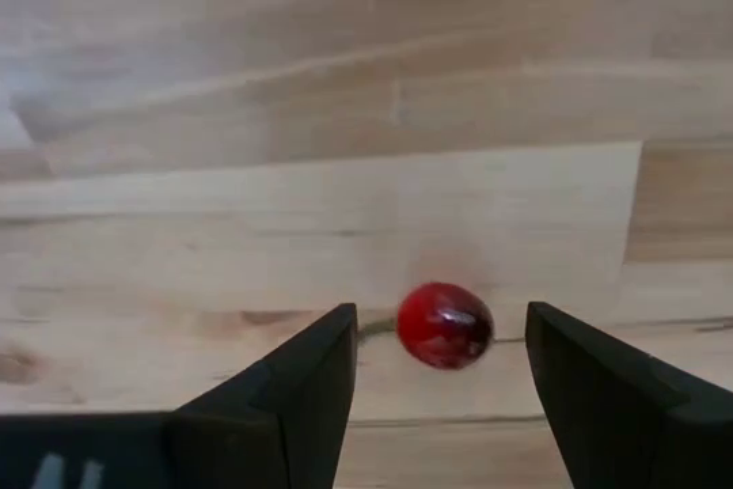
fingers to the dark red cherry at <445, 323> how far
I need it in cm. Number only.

0.4

